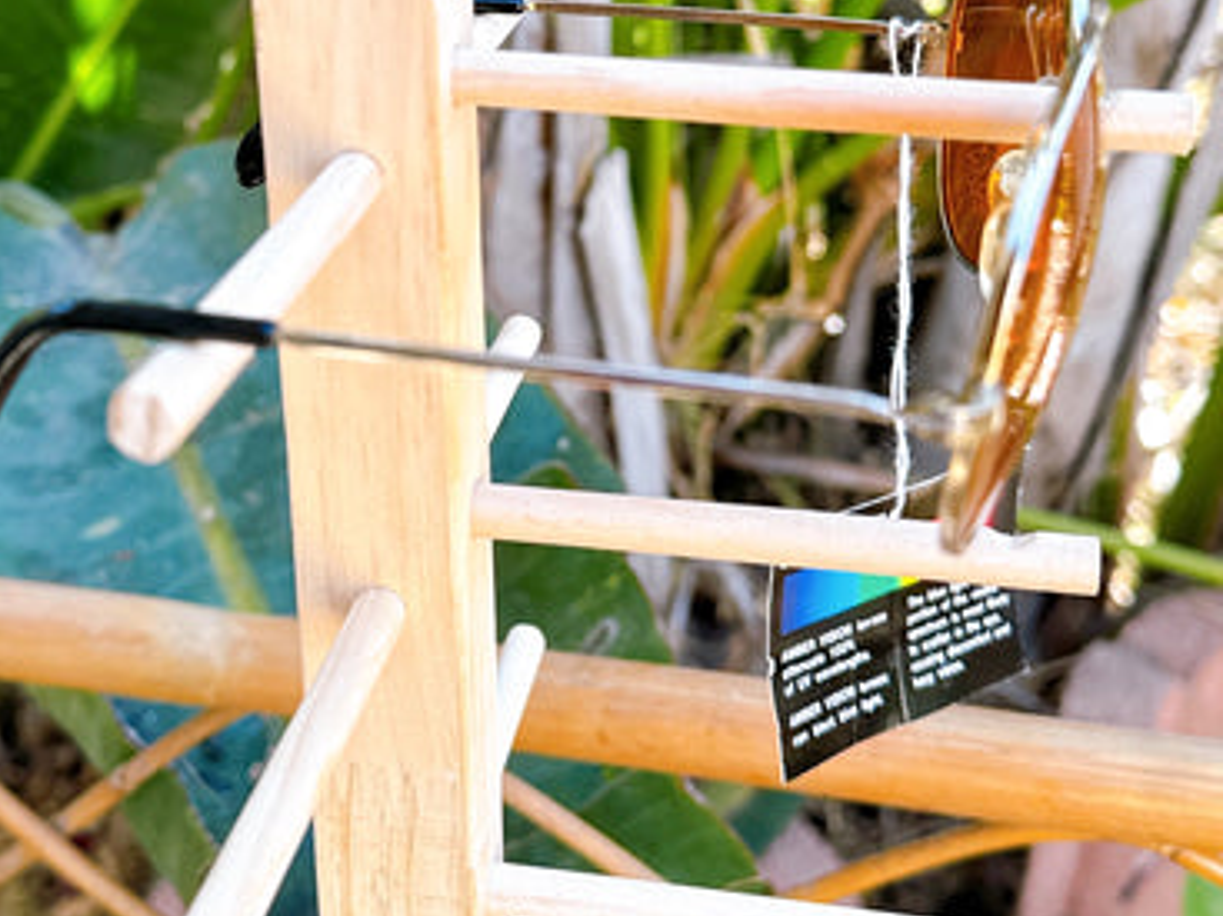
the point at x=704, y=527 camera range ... 0.349 m
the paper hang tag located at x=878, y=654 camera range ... 0.386 m
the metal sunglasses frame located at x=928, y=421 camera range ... 0.306 m
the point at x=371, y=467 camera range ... 0.369 m
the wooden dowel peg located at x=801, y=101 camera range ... 0.334 m
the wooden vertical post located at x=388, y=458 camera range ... 0.367 m
